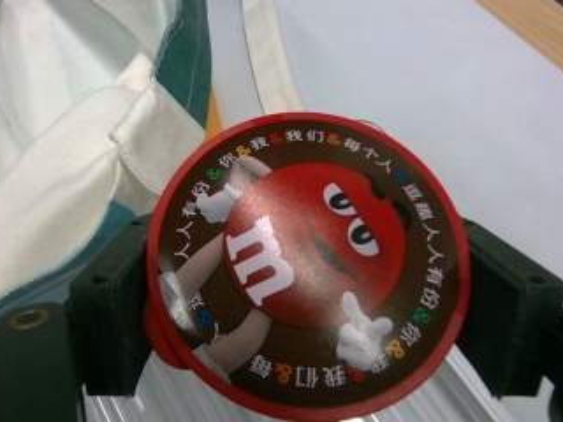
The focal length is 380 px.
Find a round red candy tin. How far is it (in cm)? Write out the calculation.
Pixel: (308, 268)
Endpoints: (148, 262), (468, 270)
Apparent size = √((468 − 148)² + (270 − 262)²) = 320 px
Real size ≈ 6.6 cm
Depth = focal length × real size ÷ apparent size = 380 × 6.6 ÷ 320 = 7.8 cm
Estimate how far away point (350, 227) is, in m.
0.082
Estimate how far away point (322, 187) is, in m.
0.085
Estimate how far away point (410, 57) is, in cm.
27.0
